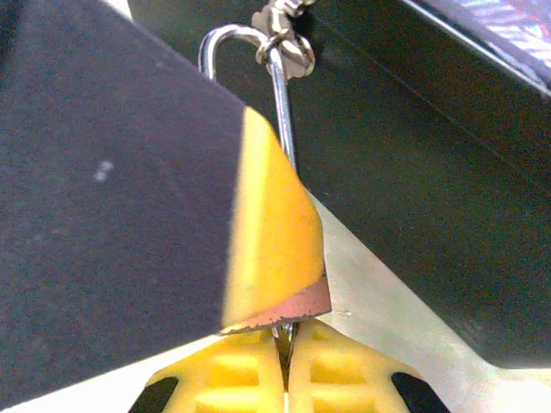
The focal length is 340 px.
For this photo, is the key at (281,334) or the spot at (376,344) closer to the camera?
The key at (281,334)
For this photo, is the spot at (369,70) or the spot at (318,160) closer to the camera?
The spot at (369,70)
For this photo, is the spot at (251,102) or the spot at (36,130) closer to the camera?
The spot at (36,130)
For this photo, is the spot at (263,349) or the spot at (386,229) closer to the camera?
The spot at (263,349)
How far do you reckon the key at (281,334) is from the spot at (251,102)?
3.4 in
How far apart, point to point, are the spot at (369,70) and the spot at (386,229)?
2.1 in
